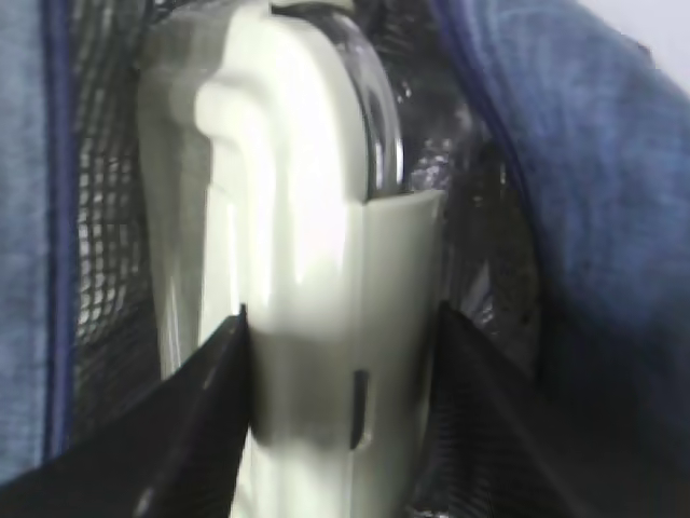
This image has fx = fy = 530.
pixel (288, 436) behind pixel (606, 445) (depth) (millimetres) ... 32
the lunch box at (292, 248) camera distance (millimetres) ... 95
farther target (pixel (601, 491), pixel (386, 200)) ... pixel (386, 200)
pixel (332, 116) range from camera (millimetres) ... 88
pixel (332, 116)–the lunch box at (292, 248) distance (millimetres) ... 24
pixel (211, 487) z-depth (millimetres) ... 83
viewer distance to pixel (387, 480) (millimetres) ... 107
